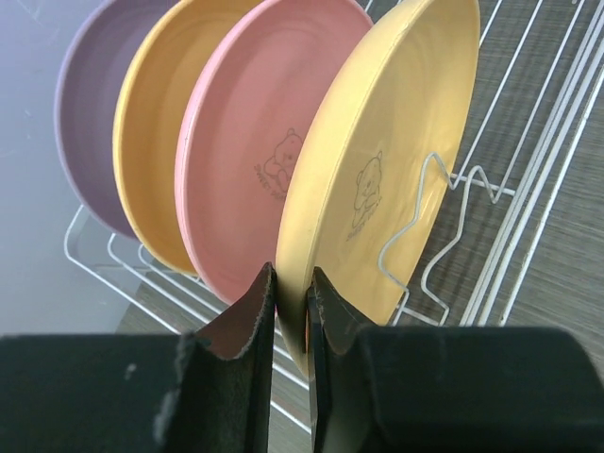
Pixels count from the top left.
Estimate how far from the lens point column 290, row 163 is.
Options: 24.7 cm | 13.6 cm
24.7 cm
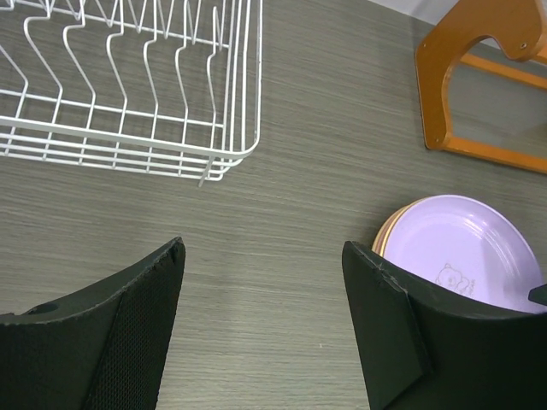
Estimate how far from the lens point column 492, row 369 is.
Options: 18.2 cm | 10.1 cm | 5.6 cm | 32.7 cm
5.6 cm
